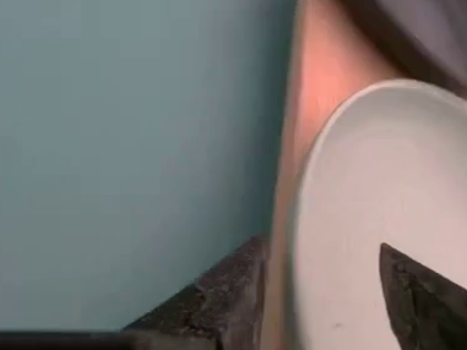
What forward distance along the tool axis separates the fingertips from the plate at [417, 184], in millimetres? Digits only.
84
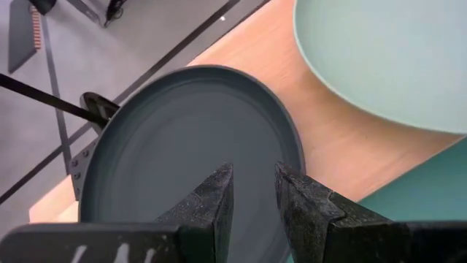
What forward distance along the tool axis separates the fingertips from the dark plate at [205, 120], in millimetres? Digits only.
120
